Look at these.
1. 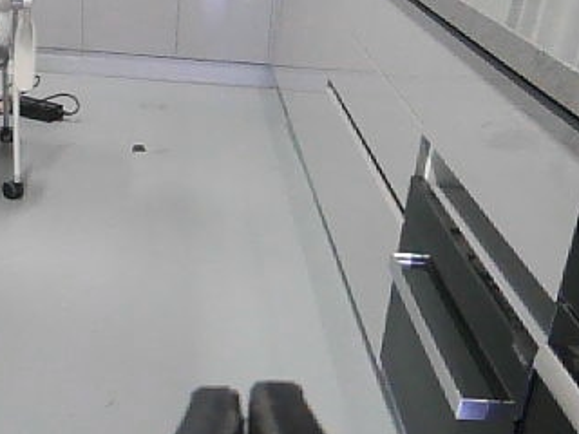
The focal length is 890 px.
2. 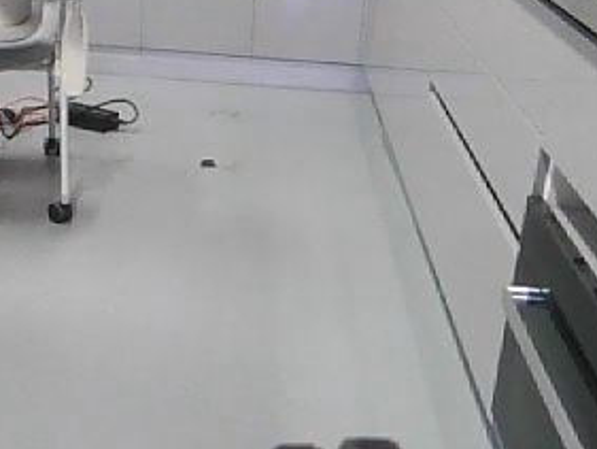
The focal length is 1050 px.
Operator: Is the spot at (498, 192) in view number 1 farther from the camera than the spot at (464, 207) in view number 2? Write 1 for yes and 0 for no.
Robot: 0
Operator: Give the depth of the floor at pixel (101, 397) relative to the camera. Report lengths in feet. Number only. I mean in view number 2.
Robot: 6.2
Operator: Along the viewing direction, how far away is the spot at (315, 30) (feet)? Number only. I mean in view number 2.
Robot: 12.7
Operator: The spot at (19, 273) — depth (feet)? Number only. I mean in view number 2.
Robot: 7.6
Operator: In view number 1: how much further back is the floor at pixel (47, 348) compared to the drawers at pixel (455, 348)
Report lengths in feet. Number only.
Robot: 1.9
